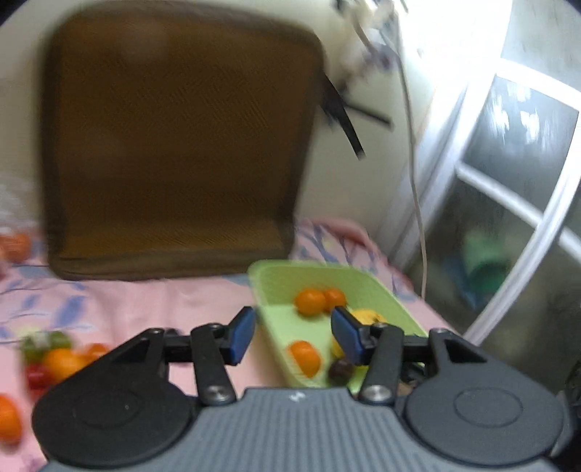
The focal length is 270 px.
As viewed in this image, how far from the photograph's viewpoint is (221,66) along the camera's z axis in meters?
0.251

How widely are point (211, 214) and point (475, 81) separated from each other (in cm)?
59.7

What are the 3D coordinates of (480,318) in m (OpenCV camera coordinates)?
(0.349, 0.133, 0.415)

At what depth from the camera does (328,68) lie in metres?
0.327

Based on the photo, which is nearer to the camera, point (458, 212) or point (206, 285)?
point (206, 285)

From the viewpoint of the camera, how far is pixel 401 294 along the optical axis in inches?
17.09

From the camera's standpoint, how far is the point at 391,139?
0.479m

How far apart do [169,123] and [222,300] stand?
0.214 metres

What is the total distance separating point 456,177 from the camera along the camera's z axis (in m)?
0.495

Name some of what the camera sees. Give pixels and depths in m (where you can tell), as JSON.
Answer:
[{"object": "light green basket", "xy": [363, 280], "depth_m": 0.348}, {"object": "dark grape", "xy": [341, 370], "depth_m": 0.223}, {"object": "yellow fruit", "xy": [367, 316]}]

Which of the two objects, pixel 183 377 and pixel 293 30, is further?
pixel 293 30

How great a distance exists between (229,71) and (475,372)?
0.339 m

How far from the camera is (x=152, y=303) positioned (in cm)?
24.4

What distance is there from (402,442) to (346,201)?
494mm

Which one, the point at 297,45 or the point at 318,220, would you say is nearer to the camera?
the point at 297,45

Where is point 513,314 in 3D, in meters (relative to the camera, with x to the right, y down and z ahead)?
(0.401, 0.122, 0.370)

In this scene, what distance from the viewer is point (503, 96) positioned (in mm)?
367

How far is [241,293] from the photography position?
316mm
